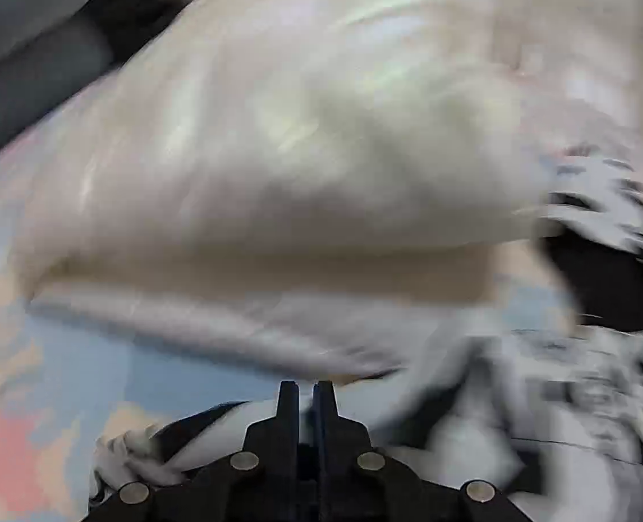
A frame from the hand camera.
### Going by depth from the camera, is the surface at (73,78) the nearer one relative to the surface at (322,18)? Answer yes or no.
No.

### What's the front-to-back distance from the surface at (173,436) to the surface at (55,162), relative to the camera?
4.2 centimetres.

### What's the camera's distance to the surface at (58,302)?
15.0 centimetres.

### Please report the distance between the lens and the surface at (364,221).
9.8 centimetres.

